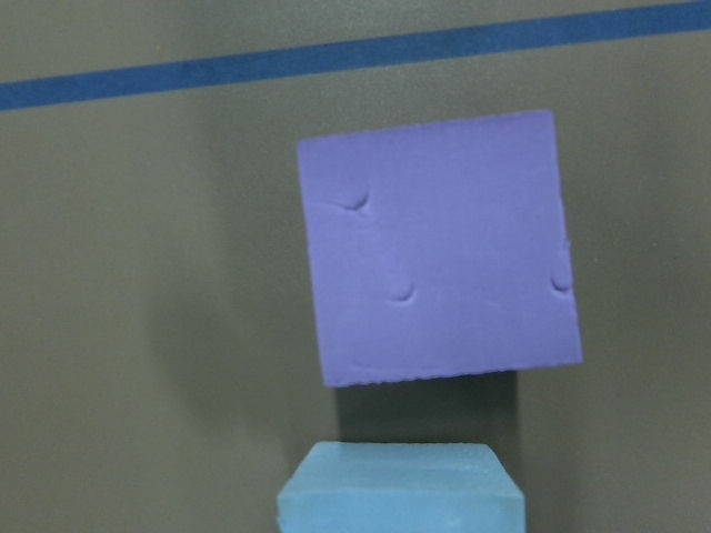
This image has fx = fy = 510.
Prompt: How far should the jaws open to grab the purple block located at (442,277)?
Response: 59 millimetres

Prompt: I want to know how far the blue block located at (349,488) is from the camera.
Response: 130 millimetres

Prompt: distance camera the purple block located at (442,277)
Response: 120 millimetres

